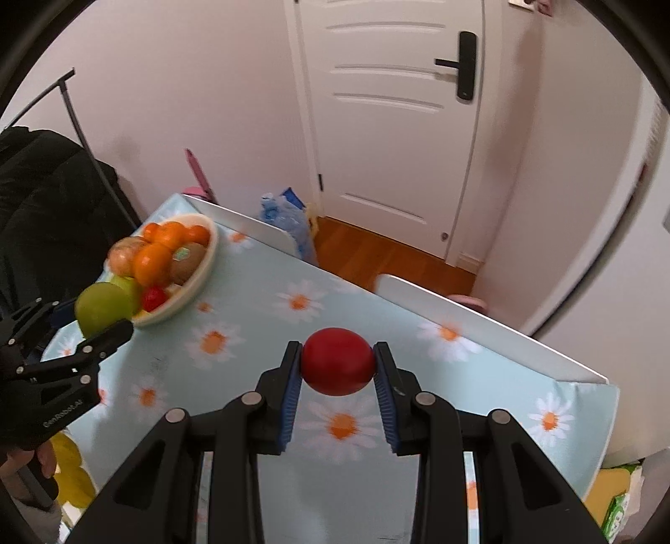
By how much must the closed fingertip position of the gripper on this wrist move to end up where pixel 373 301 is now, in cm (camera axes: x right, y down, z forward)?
(3.7, -2.1, 12.5)

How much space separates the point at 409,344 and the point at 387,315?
36 mm

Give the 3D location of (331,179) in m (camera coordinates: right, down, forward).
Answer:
(-0.024, -0.571, 1.308)

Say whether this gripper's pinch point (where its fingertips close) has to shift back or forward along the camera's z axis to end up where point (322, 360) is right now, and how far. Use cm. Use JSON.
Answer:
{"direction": "back", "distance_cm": 2.6}

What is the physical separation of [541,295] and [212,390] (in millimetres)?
373

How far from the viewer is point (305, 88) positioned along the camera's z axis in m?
0.935

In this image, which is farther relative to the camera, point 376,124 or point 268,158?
point 268,158

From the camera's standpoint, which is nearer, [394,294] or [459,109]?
[394,294]

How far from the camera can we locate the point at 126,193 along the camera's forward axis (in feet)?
1.898

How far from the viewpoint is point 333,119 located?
3.322 ft

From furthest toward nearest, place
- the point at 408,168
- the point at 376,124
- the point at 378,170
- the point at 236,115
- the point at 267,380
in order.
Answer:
the point at 378,170 → the point at 408,168 → the point at 376,124 → the point at 236,115 → the point at 267,380

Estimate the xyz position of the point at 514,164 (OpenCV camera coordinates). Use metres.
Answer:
(0.659, -0.446, 0.703)

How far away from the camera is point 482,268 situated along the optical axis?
104.4cm

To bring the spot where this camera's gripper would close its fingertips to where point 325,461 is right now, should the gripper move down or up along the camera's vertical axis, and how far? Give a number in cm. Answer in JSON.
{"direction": "down", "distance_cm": 10.2}

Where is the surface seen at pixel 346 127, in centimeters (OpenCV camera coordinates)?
(4.8, -72.1, 101.6)

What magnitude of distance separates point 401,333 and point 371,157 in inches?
41.67

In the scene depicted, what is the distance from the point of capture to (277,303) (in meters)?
0.267

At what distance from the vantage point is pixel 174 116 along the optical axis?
593 millimetres

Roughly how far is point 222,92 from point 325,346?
103.1cm

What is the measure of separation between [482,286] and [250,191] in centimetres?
103.8

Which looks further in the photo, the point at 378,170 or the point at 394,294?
the point at 378,170

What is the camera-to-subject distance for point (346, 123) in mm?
998

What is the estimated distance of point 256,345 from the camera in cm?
23.8

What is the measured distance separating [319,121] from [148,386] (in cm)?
124.2

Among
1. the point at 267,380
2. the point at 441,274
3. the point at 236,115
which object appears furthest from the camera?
the point at 441,274

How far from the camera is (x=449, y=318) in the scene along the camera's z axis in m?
0.217

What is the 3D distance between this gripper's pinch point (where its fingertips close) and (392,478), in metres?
0.123
